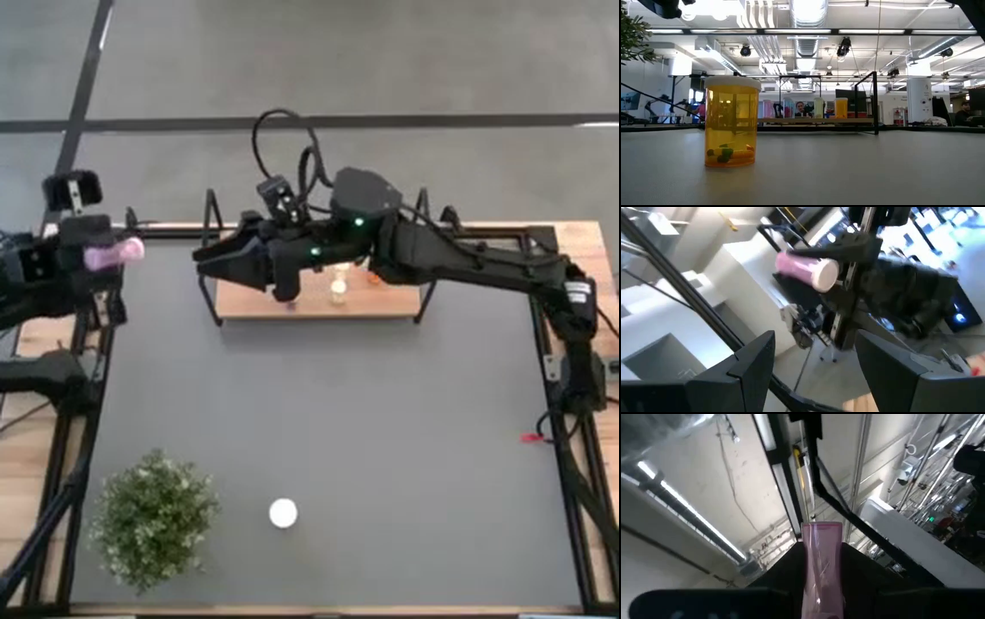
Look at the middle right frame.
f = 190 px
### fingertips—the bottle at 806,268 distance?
9.8 cm

